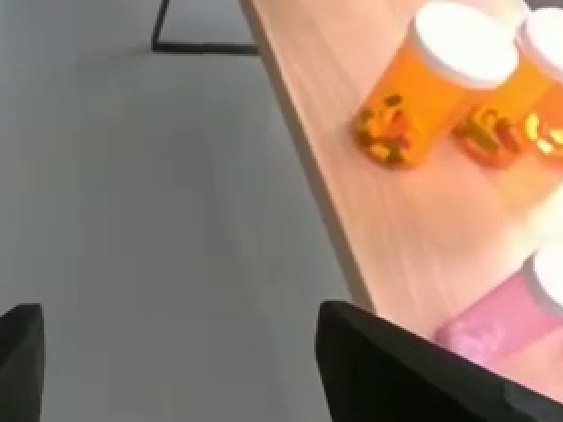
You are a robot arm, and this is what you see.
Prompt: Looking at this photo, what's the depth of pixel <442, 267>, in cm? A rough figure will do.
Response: About 30 cm from the camera.

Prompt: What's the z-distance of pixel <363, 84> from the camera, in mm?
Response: 360 mm from the camera.

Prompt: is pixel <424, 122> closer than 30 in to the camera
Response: yes

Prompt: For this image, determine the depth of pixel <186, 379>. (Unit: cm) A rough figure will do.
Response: Around 38 cm.

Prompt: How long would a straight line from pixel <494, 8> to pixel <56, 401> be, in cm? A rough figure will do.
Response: Straight line: 36 cm.

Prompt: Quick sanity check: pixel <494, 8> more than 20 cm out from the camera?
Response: yes

